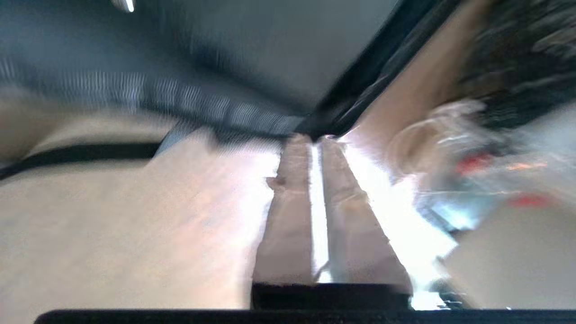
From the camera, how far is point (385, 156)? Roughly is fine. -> 0.58 metres.
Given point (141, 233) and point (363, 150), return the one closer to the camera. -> It's point (141, 233).
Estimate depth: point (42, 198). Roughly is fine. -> Looks like 0.26 metres.
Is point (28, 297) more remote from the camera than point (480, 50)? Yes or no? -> no
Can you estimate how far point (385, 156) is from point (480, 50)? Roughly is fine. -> Somewhere around 0.25 metres.
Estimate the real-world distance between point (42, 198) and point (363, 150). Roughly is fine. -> approx 0.44 metres
